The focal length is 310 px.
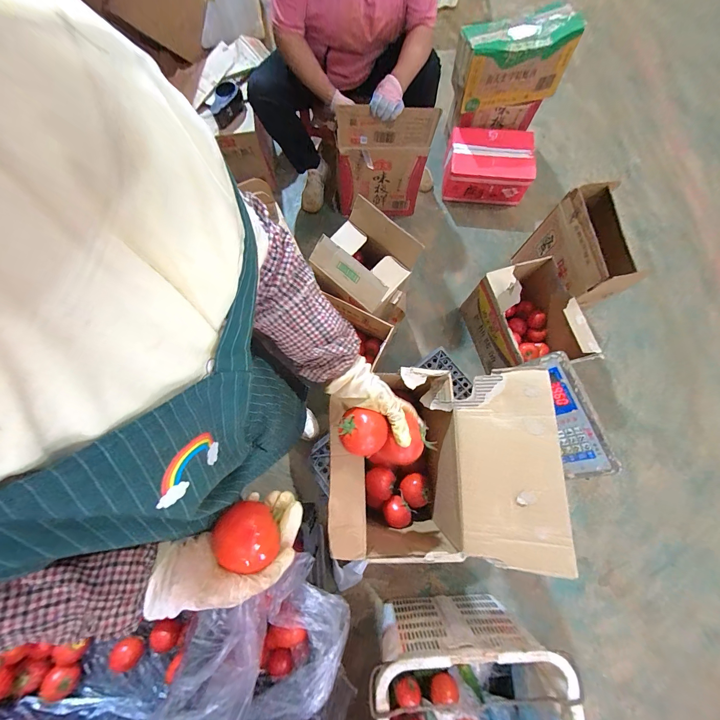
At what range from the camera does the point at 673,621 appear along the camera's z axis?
1.059m

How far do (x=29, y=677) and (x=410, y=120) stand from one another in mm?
1765

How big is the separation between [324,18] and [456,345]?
131.9 centimetres

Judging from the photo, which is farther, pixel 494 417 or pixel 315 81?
pixel 315 81

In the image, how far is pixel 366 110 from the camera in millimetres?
1010

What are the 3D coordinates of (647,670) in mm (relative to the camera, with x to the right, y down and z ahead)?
(972, 1051, 1050)

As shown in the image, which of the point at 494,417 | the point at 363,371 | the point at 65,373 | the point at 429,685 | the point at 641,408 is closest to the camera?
the point at 65,373

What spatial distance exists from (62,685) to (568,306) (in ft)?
5.493

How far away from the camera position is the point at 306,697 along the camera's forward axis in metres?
0.703

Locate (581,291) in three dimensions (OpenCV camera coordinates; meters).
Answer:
(0.730, -0.227, 1.025)

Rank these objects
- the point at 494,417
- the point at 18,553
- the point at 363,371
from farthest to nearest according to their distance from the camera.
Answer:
the point at 494,417
the point at 363,371
the point at 18,553

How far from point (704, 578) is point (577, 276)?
3.731 ft

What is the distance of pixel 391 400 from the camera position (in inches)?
16.81

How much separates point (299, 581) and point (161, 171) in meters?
0.883

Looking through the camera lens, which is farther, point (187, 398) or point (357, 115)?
point (357, 115)

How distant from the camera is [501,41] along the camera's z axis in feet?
4.135

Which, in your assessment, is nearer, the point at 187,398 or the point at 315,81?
the point at 187,398

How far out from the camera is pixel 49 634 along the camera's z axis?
26.0cm

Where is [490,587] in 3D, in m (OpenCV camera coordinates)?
(0.469, 0.819, 1.118)

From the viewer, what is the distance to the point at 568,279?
3.466 ft

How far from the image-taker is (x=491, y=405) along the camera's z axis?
539mm

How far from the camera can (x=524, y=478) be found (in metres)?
0.496

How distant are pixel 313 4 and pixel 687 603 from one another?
2491 millimetres
